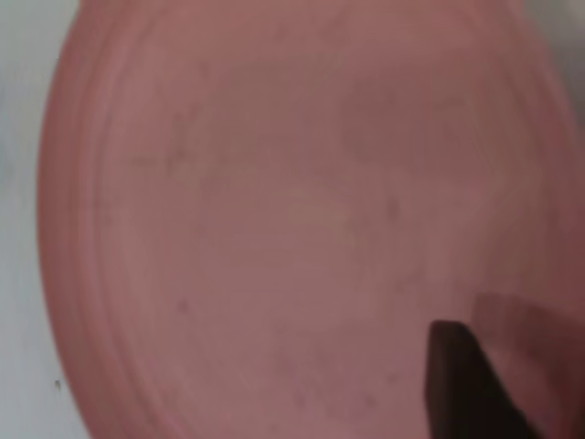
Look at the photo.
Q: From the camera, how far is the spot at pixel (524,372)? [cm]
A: 12.8
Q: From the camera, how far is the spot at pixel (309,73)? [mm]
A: 158
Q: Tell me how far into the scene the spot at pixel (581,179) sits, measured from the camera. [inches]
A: 4.7
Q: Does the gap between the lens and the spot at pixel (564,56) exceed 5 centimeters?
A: yes
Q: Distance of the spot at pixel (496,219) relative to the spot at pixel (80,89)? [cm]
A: 16.6
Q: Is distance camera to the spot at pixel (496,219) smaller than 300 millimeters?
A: yes
